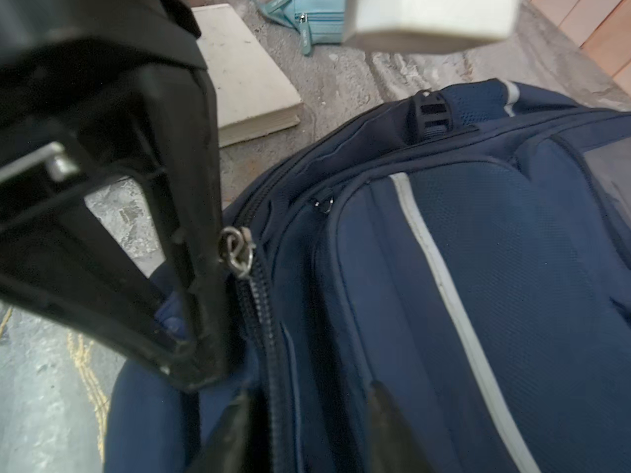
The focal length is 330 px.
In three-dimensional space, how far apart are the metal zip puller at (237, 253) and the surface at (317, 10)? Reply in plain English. About 316 millimetres apart.
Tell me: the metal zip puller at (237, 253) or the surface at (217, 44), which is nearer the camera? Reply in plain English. The metal zip puller at (237, 253), I think.
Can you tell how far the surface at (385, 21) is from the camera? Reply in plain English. 59 millimetres.
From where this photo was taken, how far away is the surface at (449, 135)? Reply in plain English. Looks like 199 millimetres.
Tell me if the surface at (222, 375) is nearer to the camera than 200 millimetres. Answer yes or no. yes
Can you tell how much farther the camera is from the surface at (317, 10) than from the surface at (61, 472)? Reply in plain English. 163 millimetres.
